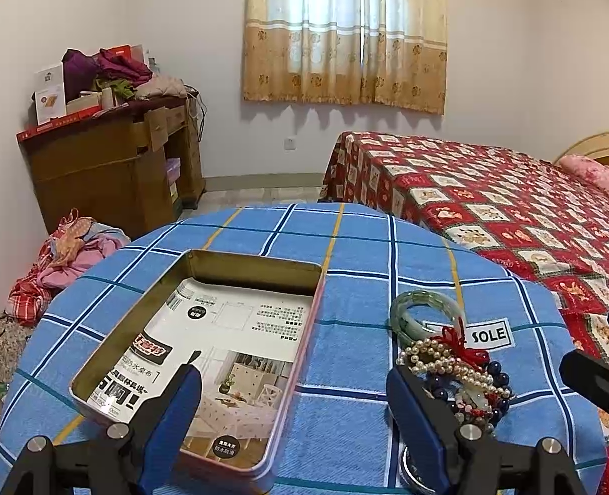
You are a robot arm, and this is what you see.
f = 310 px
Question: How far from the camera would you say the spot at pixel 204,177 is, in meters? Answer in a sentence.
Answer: Looking through the camera, the spot at pixel 204,177 is about 2.277 meters away.

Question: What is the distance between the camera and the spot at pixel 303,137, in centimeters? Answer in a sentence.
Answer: In this image, the depth of the spot at pixel 303,137 is roughly 221.2 centimeters.

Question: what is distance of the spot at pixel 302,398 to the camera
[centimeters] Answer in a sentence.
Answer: The spot at pixel 302,398 is at a depth of 21.2 centimeters.

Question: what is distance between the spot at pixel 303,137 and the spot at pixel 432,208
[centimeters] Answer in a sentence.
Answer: From the spot at pixel 303,137 to the spot at pixel 432,208 it is 180.2 centimeters.

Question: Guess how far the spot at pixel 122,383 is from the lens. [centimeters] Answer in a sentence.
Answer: The depth of the spot at pixel 122,383 is 19.9 centimeters.

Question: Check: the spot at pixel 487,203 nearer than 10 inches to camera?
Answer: no

